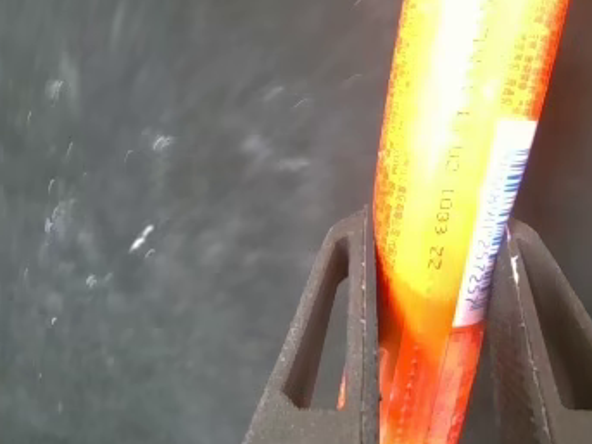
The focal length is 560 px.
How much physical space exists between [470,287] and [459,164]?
0.081ft

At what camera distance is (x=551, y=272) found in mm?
98

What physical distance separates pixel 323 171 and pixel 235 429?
0.354 feet

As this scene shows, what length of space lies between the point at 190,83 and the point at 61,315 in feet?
0.327

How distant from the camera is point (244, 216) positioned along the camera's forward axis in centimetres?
20.2

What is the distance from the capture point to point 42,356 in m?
0.228

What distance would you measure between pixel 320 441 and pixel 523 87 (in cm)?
6.6

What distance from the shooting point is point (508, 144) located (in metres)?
0.095

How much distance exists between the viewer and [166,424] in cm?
22.7

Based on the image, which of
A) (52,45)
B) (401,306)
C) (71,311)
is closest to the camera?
(401,306)

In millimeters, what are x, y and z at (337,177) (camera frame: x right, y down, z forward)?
(15, -15, 193)

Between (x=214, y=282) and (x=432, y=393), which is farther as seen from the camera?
(x=214, y=282)

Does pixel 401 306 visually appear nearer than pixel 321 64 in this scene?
Yes

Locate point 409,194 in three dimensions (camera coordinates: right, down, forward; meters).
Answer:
(0.021, -0.005, 0.103)

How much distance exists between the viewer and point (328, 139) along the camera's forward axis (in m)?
0.191

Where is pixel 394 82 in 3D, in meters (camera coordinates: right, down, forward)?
(0.019, -0.026, 0.105)

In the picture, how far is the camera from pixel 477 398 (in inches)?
8.02

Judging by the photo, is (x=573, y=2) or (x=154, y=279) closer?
(x=573, y=2)

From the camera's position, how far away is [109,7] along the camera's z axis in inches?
7.65

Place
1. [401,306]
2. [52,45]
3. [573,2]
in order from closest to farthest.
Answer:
[401,306]
[573,2]
[52,45]

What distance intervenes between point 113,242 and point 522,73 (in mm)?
162

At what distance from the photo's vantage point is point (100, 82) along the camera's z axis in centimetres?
20.0

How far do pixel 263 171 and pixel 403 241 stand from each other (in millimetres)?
99
